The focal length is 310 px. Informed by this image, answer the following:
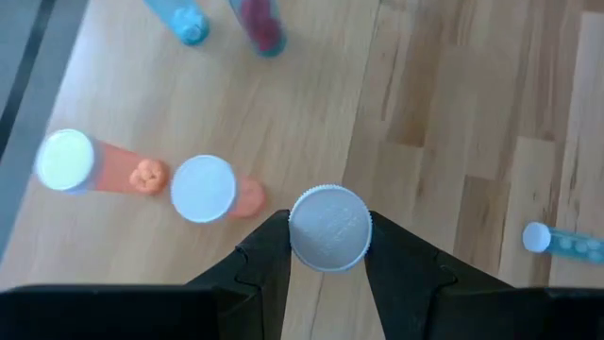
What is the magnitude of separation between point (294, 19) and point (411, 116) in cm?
17.8

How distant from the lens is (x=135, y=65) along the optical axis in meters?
0.196

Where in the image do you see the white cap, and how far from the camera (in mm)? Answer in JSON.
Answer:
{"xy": [328, 227], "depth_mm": 95}

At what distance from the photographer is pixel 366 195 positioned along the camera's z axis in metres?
0.311

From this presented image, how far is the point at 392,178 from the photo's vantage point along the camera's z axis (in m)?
0.310

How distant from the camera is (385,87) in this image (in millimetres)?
323

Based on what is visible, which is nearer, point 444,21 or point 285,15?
point 285,15

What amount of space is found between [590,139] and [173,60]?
37.6 centimetres

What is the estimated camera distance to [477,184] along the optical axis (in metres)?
0.300

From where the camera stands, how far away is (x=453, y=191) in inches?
11.88

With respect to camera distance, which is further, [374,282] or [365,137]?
[365,137]

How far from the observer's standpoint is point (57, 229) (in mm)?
186

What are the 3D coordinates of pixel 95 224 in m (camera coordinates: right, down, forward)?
(-0.126, 0.031, 0.184)

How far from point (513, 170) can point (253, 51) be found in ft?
0.891

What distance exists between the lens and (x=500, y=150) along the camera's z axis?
302 millimetres

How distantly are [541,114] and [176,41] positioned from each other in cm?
33.7

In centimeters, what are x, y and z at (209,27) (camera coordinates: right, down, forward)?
(-6.0, -9.2, 19.3)
